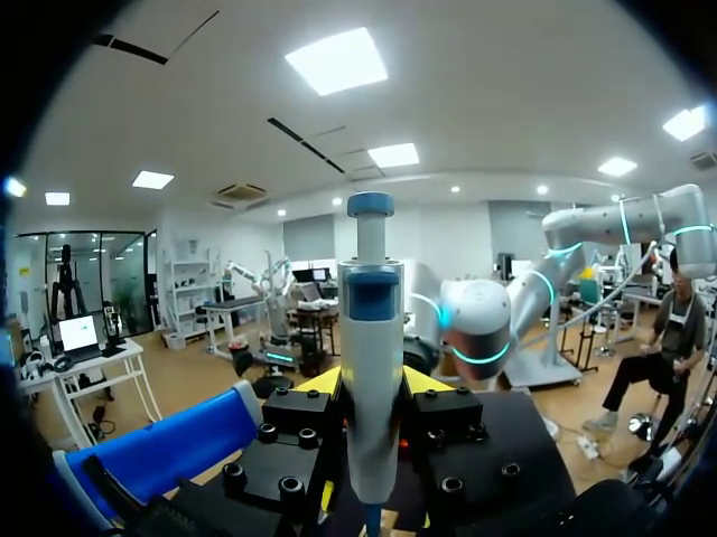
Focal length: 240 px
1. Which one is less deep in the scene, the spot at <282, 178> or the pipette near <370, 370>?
the pipette near <370, 370>
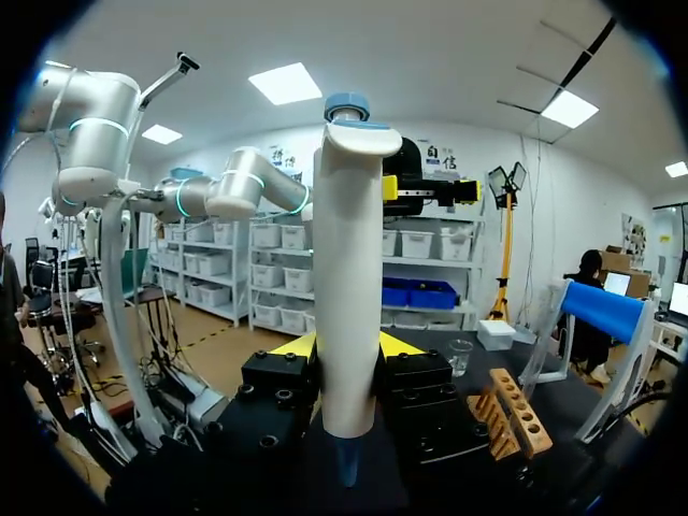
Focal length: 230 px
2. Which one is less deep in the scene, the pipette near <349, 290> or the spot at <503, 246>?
the pipette near <349, 290>
